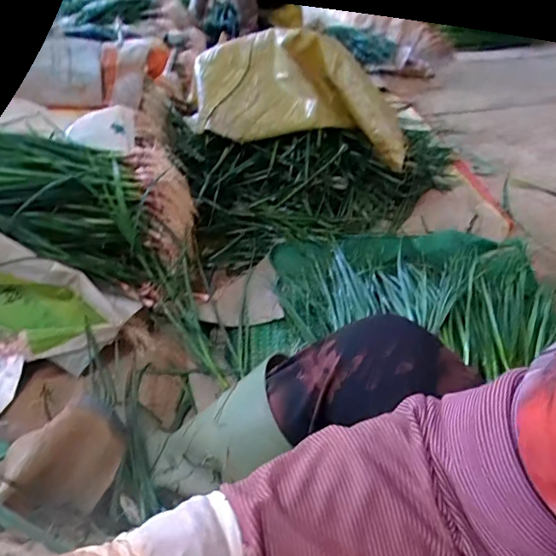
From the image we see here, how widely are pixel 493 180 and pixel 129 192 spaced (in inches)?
39.56

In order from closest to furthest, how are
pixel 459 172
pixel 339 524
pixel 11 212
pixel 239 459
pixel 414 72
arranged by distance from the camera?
pixel 339 524, pixel 239 459, pixel 11 212, pixel 459 172, pixel 414 72

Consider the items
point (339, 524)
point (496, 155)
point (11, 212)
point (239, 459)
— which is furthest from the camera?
point (496, 155)

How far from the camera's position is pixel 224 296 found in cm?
95.4

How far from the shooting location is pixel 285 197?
1.099 meters

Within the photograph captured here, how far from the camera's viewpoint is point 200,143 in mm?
1093

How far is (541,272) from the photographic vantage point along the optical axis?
1008 mm

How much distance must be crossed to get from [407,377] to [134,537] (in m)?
0.257

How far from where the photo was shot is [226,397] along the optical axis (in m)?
0.577

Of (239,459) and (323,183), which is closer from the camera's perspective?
(239,459)

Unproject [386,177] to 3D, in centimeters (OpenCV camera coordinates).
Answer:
(24.4, -22.5, 106.7)

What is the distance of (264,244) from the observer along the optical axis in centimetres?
106.2

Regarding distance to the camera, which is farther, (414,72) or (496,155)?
(414,72)

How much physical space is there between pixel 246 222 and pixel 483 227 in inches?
21.25

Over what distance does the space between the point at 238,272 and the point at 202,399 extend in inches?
13.00

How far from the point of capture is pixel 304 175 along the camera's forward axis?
1.056 meters

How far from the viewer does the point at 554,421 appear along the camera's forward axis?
0.618 feet

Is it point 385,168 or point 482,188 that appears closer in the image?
point 385,168

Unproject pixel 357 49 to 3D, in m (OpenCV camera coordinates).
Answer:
(0.265, -0.760, 1.579)

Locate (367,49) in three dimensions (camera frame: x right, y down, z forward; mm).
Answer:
(292, -746, 1557)

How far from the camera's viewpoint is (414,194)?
118.3 centimetres

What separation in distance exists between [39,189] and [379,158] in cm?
70.1

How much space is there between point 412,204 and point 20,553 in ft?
3.250
